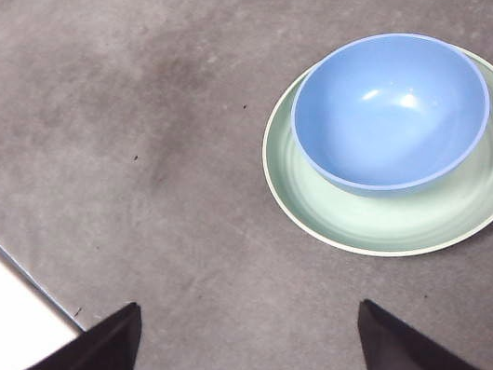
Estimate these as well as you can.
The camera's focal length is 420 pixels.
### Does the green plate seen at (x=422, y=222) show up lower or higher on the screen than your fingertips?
Higher

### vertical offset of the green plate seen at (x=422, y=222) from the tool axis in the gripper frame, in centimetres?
5 centimetres down

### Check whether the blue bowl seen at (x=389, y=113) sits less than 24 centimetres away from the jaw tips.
No

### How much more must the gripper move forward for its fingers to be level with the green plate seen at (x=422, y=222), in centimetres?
19 centimetres

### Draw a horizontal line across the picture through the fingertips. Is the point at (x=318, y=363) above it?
No

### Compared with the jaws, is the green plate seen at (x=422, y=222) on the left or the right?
Right

